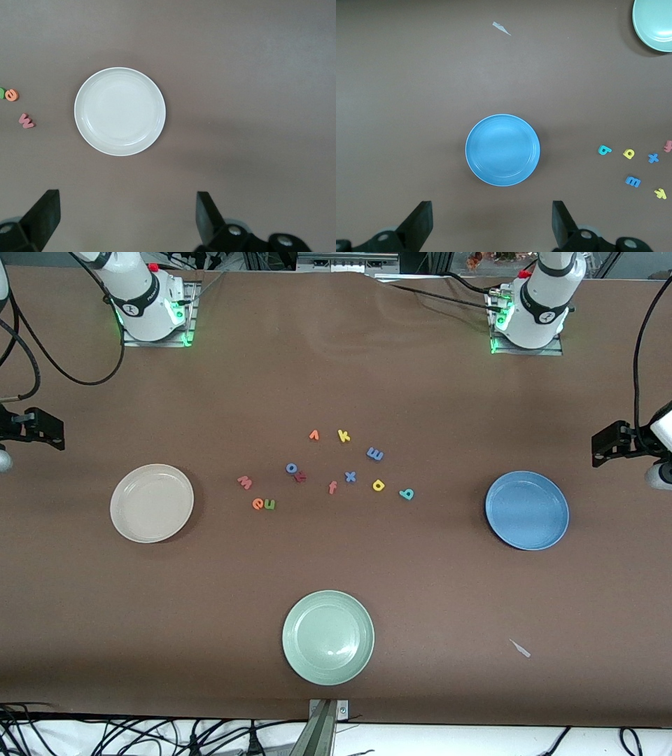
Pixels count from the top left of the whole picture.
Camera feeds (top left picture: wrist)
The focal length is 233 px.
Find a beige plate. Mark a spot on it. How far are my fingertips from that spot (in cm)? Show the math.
Where the fingertips would meet: pixel (130, 196), depth: about 16.4 cm
Beige plate: pixel (120, 111), depth: about 52.5 cm
Ahead = object depth - fingertip depth = 52.5 - 16.4 = 36.1 cm
Right of the fingertips: about -4.5 cm
Down from the fingertips: about -6.0 cm
Distance = sqrt(ahead^2 + right^2 + down^2) = sqrt(36.1^2 + (-4.5)^2 + (-6.0)^2) = 36.9 cm
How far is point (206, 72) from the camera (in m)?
0.510
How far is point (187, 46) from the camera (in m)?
0.498
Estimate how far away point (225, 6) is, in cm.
48.0
